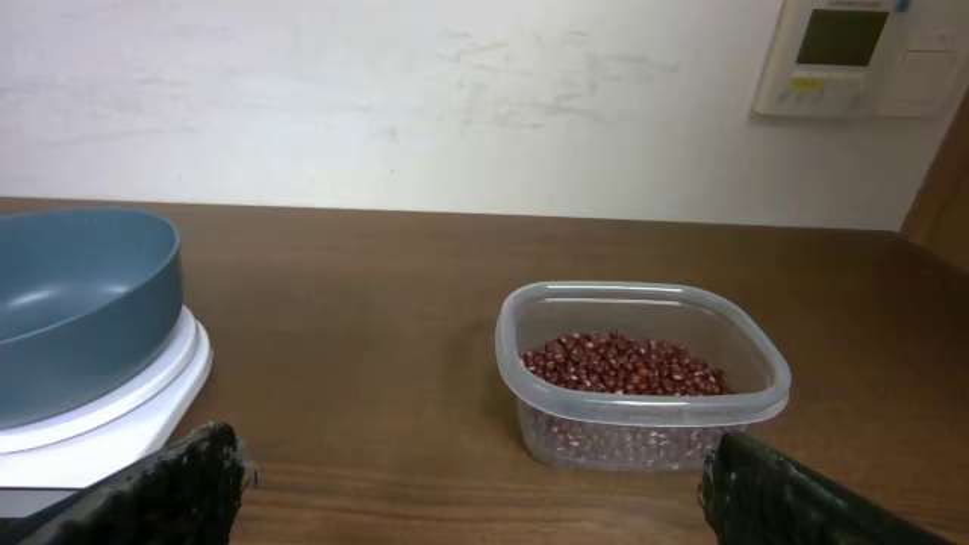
What is the fingertip distance to the scale @ (68, 448)? No need to be exact.
=> 29 centimeters
fingertips—the bowl @ (88, 258) distance? No need to be exact.
=> 38 centimeters
